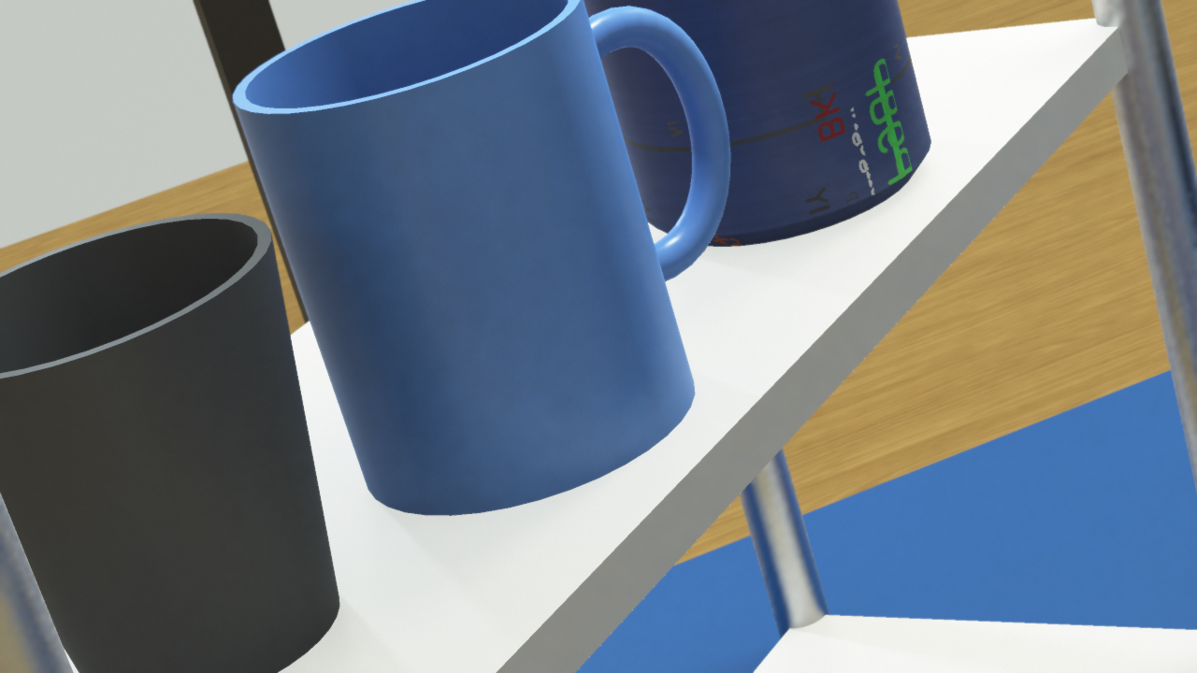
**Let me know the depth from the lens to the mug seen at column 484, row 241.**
~55.8 cm

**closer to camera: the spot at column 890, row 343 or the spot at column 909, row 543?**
The spot at column 909, row 543

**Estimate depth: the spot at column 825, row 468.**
~315.0 cm

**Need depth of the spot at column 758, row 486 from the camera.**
~94.4 cm

